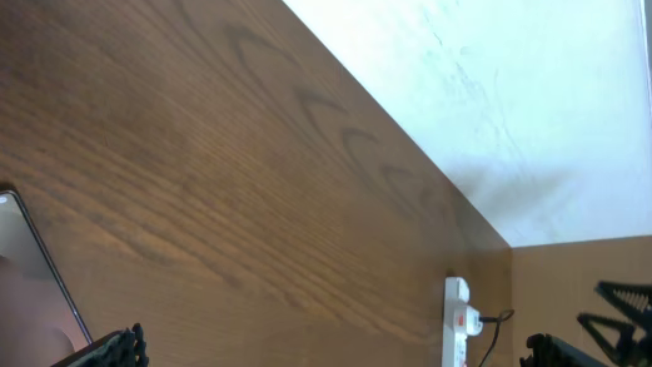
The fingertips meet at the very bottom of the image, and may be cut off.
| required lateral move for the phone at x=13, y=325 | left |
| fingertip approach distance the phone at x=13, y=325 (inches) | 4.8 |
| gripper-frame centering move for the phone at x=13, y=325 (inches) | left: 8.1, down: 3.9 |
